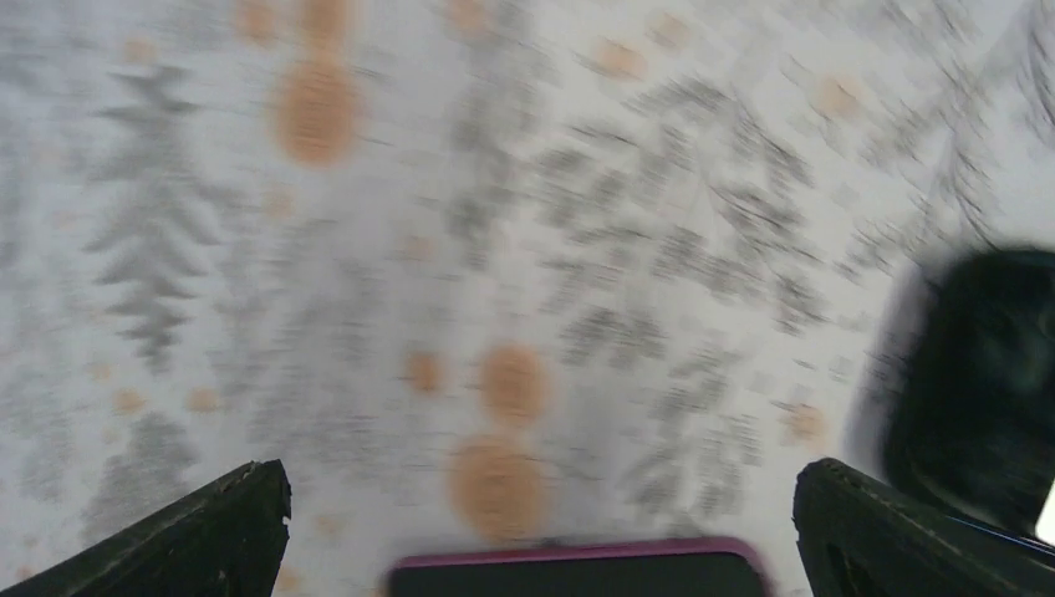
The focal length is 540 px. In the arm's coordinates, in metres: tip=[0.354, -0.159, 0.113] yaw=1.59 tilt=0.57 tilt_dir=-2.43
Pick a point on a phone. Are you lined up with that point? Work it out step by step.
Phone: at (679, 566)
Spot straight below the gripper: (647, 396)
Error right in the image ≈ 0.011 m
Error up in the image ≈ -0.054 m
Image right, in the arm's axes = (cos(yaw), sin(yaw)) = (cos(1.59), sin(1.59)) = (-0.019, 1.000)
Image up, in the arm's axes = (-sin(yaw), cos(yaw)) = (-1.000, -0.019)
Move = error right × image right + error up × image up = 0.011 × (-0.019, 1.000) + (-0.054) × (-1.000, -0.019) = (0.054, 0.012) m
New position = tip + move = (0.354, -0.159) + (0.054, 0.012) = (0.408, -0.147) m
Length of the move = √(0.054² + 0.012²) = 0.055 m
Lined up (within 0.02 m)? 0.055 ≥ 0.02, so no
